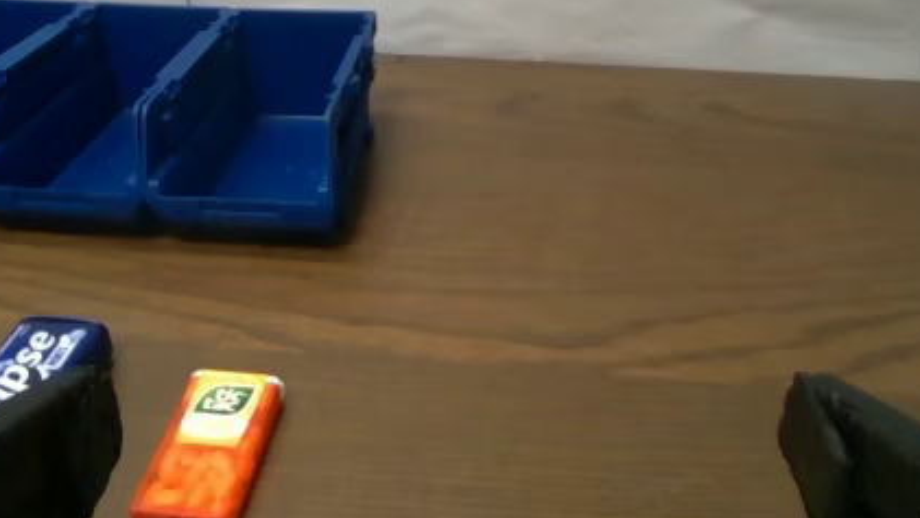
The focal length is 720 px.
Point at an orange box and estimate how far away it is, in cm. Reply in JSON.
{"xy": [191, 497], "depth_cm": 24.7}
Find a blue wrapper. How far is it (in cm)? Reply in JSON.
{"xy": [51, 344], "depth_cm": 29.3}
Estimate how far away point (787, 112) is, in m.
0.545
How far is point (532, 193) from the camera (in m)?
0.443
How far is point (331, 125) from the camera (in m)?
0.368
